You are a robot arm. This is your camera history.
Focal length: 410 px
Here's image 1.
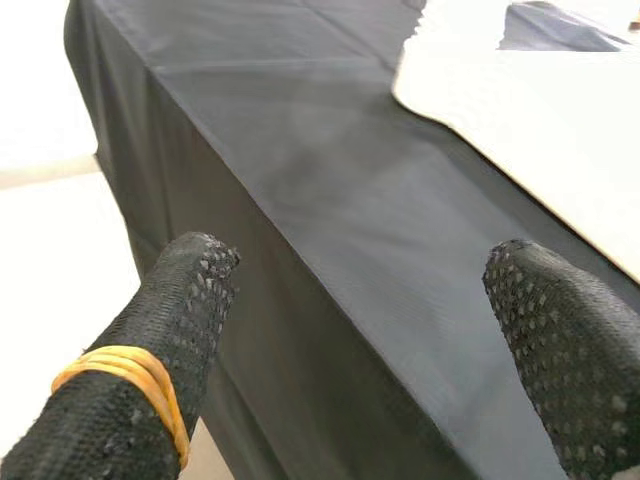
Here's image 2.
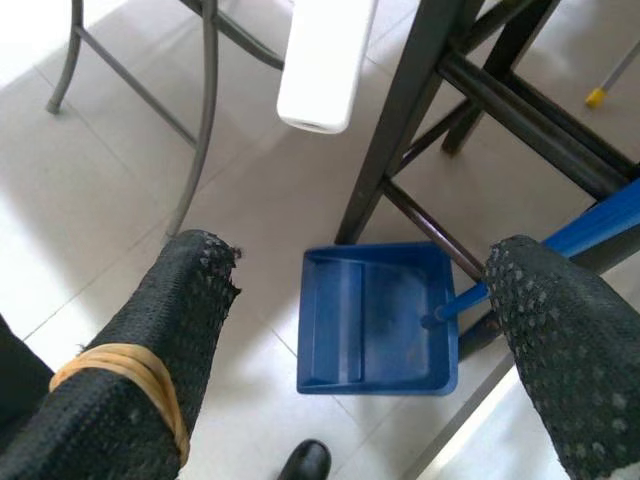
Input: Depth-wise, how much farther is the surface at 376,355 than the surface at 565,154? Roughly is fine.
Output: It's 434 mm deeper.
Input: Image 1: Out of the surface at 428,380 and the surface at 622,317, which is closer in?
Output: The surface at 622,317 is closest.
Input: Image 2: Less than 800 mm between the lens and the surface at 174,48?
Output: Nope
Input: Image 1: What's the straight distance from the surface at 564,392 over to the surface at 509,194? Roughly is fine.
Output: Somewhere around 201 mm.
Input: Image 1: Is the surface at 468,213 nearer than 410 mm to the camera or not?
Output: Yep
